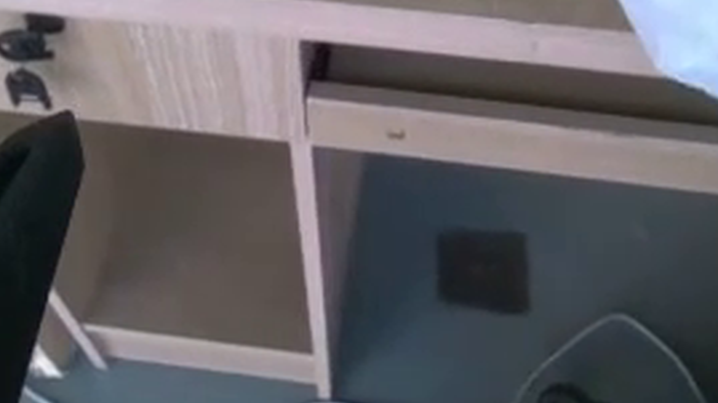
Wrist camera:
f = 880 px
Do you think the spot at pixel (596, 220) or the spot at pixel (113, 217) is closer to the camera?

spot at pixel (113, 217)

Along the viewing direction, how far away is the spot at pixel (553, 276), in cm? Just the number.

114.0

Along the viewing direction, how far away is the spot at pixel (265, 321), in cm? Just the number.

97.4

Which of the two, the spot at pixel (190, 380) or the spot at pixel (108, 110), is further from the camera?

spot at pixel (190, 380)

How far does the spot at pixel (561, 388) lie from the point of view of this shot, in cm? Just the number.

106.2

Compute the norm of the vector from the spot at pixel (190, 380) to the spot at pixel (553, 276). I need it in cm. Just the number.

47.6

